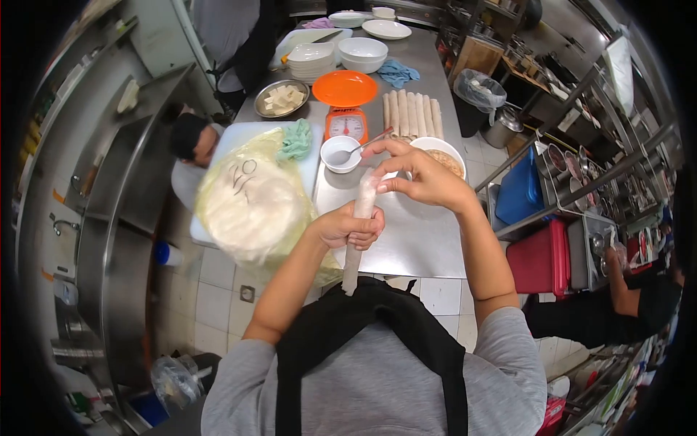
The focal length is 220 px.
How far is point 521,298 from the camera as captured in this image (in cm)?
123.2

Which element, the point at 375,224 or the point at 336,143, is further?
the point at 336,143

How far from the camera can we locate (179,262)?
1275 millimetres

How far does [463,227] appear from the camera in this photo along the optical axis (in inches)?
10.90

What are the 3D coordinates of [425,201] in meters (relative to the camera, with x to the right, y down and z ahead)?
(0.091, -0.021, 0.265)

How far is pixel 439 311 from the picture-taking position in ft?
4.212

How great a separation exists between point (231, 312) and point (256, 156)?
1.205 metres

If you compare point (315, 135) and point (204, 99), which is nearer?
point (315, 135)

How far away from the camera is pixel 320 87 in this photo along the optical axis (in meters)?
0.479

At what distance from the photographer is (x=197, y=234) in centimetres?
49.4

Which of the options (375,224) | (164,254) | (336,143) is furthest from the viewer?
(164,254)

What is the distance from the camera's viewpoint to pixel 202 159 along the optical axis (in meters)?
0.631

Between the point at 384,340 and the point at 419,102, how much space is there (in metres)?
0.683

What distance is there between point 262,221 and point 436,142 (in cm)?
49.4

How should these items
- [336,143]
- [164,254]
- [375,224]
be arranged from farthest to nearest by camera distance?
[164,254] > [336,143] > [375,224]

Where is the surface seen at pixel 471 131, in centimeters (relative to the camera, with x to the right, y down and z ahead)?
(110.8, -80.5, 174.1)

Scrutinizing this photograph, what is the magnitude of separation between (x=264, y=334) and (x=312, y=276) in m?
0.129

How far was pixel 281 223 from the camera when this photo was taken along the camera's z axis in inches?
18.85

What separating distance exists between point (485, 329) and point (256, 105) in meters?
0.845

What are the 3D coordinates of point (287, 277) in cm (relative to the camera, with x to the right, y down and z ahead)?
(-10.5, 9.6, 34.0)

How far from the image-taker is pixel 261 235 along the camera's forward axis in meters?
0.477

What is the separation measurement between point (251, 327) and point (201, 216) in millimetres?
351
